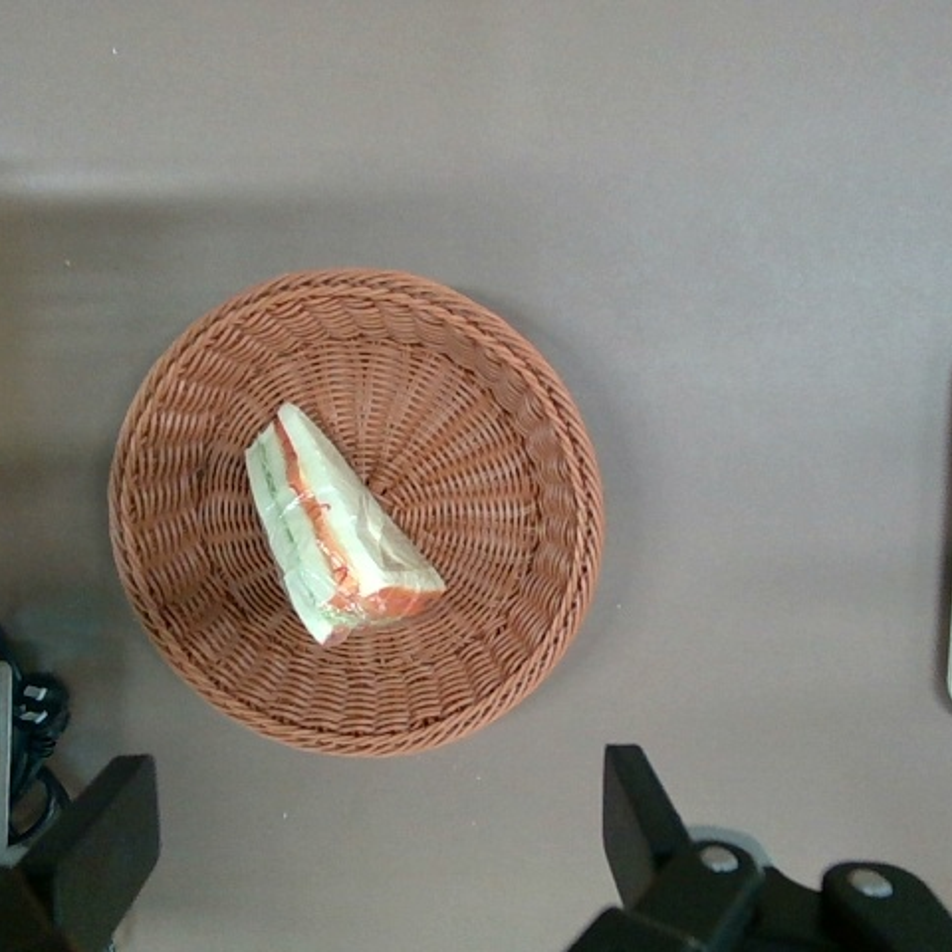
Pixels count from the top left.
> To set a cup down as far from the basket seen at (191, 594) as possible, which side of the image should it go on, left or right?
right
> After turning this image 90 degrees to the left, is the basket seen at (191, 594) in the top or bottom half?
bottom
